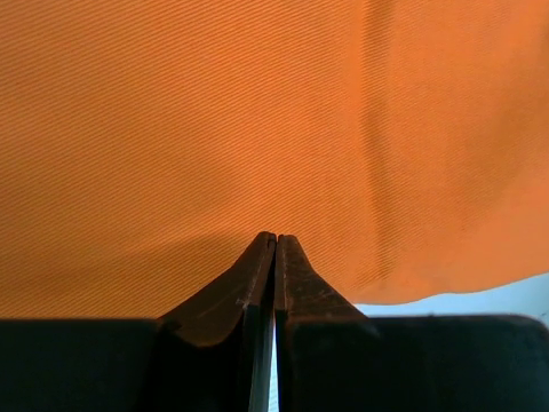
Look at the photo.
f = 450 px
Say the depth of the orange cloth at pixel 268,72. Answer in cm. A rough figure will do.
I'd estimate 17 centimetres.
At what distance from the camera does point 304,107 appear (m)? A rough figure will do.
That's 0.17 metres.
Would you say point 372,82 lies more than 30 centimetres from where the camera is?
No
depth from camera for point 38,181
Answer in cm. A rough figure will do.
15 centimetres.
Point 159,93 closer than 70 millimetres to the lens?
No
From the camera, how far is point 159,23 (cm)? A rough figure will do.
Looks like 15 centimetres.
